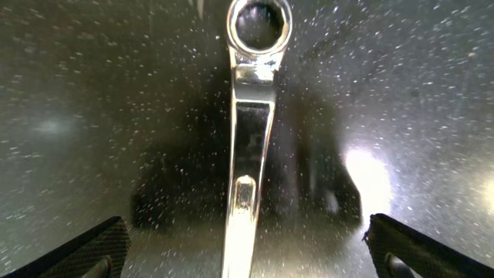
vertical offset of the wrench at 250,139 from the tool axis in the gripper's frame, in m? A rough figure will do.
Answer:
Up 0.03 metres
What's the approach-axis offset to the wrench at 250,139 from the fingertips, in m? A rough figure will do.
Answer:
Roughly 0.02 metres
